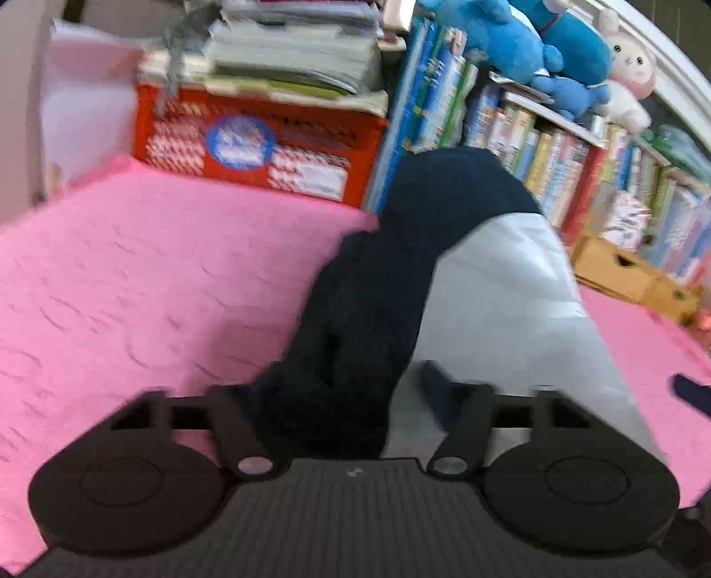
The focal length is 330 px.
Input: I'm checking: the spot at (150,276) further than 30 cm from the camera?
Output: no
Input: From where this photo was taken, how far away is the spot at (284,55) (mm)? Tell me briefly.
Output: The spot at (284,55) lies at roughly 291 mm from the camera.
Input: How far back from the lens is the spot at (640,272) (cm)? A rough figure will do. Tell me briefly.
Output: Looking through the camera, the spot at (640,272) is about 46 cm away.
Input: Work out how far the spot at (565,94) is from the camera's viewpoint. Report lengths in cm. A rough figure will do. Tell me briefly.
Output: The spot at (565,94) lies at roughly 37 cm from the camera.
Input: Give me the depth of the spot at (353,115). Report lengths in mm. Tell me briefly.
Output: Seen from the camera, the spot at (353,115) lies at a depth of 366 mm.
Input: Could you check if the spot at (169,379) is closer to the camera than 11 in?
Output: yes
